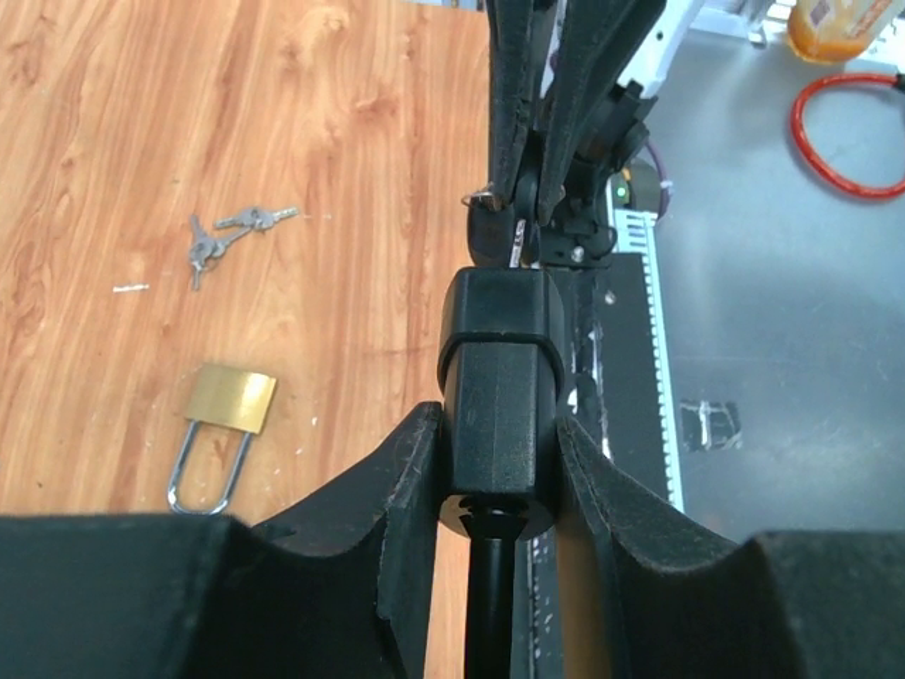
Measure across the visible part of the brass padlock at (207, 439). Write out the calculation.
Real span ≈ 4.7 cm
Endpoints: (186, 433), (246, 451)
Span in the image = √((246 - 186)² + (451 - 433)²) = 63 px
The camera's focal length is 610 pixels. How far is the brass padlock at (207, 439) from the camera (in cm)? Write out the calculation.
Depth = focal length × real span / span in the image = 610 × 4.7 / 63 = 45.5 cm
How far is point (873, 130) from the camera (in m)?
0.733
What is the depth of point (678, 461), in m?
0.525
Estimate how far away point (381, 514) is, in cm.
8.2
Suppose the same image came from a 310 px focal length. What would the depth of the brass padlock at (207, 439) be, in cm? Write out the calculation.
Depth = focal length × real span / span in the image = 310 × 4.7 / 63 = 23.1 cm
